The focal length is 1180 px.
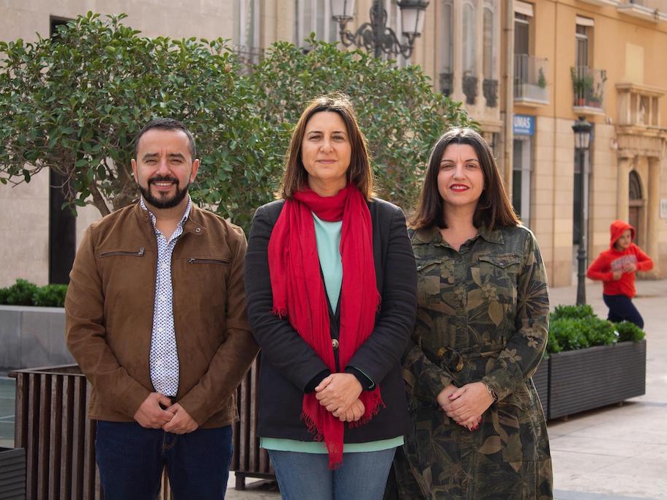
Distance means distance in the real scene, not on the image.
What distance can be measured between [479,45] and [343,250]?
1070 inches

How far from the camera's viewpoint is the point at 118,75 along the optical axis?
8945 millimetres

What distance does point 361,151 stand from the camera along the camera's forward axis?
438 centimetres

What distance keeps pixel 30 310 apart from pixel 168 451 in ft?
29.2

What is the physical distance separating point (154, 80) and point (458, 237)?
181 inches

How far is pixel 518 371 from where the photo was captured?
461 centimetres

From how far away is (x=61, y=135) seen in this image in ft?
28.1

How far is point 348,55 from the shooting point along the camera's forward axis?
11923mm

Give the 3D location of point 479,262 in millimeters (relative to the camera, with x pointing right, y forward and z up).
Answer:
(583, 4714, -50)

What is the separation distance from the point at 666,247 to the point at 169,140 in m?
36.5

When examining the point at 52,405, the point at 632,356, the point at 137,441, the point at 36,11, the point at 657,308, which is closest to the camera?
the point at 137,441

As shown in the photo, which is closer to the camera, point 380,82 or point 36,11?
point 380,82

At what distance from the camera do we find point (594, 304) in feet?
87.8

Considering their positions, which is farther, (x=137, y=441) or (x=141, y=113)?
(x=141, y=113)

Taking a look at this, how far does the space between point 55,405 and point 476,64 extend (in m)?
25.4

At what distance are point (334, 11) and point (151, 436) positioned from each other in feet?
38.6

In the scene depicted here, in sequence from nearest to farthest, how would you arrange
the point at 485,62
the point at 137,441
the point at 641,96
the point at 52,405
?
1. the point at 137,441
2. the point at 52,405
3. the point at 485,62
4. the point at 641,96

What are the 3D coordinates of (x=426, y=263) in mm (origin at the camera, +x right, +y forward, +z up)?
(374, 4733, -56)

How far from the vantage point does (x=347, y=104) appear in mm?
4410

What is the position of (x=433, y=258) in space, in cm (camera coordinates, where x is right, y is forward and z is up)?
(40, 474, -3)

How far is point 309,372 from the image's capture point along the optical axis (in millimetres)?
4035

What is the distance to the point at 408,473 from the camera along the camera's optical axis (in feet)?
15.5

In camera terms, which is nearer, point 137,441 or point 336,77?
point 137,441
